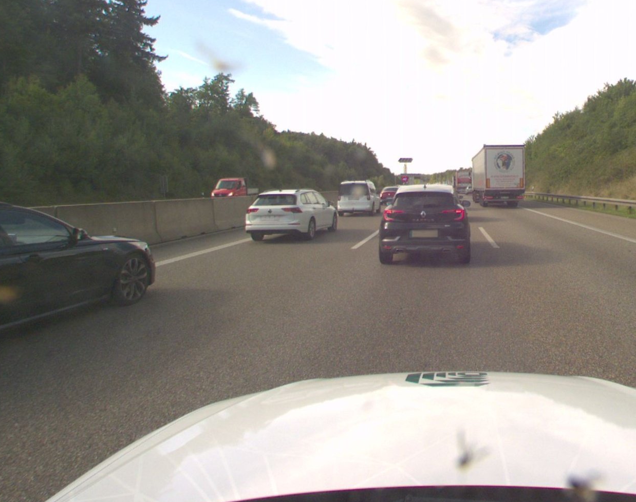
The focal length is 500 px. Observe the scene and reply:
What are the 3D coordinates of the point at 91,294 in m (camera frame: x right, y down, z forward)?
(-2.51, 0.45, 6.80)

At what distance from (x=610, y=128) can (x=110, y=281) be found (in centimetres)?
5645

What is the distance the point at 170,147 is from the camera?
70.7 meters

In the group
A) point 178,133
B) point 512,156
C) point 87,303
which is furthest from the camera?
point 178,133

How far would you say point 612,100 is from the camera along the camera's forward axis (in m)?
58.3

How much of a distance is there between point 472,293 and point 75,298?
15.9 ft

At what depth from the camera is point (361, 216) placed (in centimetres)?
2569

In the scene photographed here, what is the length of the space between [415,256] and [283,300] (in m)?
3.27

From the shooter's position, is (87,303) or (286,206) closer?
(87,303)

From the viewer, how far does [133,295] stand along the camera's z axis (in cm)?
756

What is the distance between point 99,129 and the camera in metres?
54.6

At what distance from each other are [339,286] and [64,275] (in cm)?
343

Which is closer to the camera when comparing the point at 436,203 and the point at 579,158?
the point at 436,203

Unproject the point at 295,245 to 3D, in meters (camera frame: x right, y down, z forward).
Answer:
(-0.43, -0.17, 13.64)

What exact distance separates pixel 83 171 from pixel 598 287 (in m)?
45.2

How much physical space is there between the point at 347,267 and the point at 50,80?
211 feet

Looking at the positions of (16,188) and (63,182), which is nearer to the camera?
(16,188)

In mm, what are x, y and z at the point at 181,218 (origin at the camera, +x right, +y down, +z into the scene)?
(-3917, -1064, 16756)

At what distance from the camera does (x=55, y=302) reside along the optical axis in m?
6.41

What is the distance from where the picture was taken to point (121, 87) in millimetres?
83856

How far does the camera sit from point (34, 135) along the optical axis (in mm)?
47479

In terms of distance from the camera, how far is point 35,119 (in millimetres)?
47756

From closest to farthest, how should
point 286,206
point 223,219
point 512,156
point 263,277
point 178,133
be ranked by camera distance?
point 263,277
point 286,206
point 223,219
point 512,156
point 178,133
